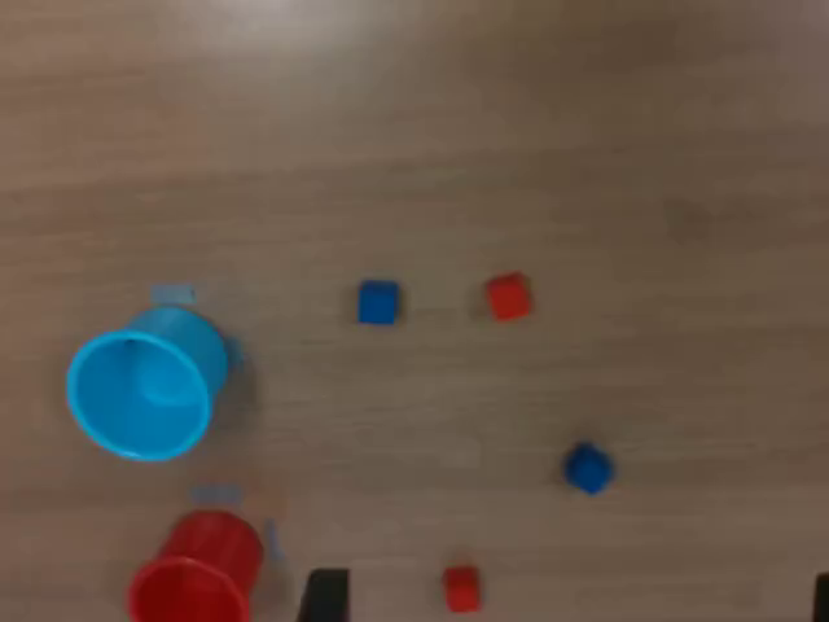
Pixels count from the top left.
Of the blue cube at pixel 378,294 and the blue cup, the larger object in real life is the blue cup.
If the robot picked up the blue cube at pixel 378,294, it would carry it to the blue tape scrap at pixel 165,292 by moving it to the left in the frame.
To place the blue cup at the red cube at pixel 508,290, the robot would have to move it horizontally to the right in the image.
